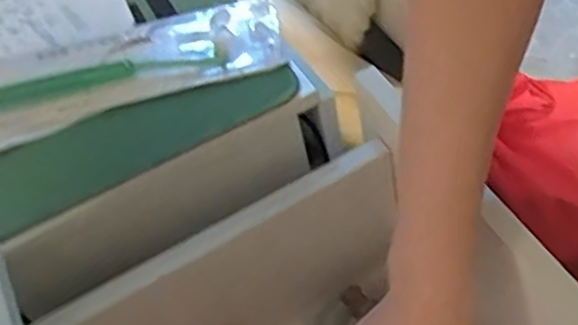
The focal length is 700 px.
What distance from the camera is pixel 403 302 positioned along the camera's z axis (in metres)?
0.336

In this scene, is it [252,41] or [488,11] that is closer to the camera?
[488,11]

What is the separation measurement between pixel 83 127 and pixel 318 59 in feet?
1.017

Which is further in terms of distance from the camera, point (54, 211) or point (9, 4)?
point (9, 4)

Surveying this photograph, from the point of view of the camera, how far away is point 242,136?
438 millimetres

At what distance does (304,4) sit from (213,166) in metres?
0.397

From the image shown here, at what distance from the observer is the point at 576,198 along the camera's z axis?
2.618 ft

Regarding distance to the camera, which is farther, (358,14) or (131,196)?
(358,14)

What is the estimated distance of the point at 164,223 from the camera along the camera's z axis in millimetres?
440

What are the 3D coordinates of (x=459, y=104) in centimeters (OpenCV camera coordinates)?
(7.9, -2.7, 31.7)

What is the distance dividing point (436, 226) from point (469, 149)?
40 mm

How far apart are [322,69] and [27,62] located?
307mm

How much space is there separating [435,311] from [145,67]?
0.250 meters

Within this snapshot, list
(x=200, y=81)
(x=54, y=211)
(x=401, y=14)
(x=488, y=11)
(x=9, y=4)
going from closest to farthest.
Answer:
1. (x=488, y=11)
2. (x=54, y=211)
3. (x=200, y=81)
4. (x=9, y=4)
5. (x=401, y=14)

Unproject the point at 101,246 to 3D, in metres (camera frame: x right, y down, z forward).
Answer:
(-0.109, 0.049, 0.431)

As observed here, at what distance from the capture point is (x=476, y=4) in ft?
1.002

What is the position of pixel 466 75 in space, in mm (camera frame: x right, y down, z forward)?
(82, -40, 314)

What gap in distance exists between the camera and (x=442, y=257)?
33.1 centimetres

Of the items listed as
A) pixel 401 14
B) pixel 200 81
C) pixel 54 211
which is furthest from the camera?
pixel 401 14

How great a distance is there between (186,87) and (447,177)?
0.663 ft

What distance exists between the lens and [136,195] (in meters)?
0.427

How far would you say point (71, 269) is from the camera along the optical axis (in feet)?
1.404

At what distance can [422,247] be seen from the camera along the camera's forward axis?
13.09 inches
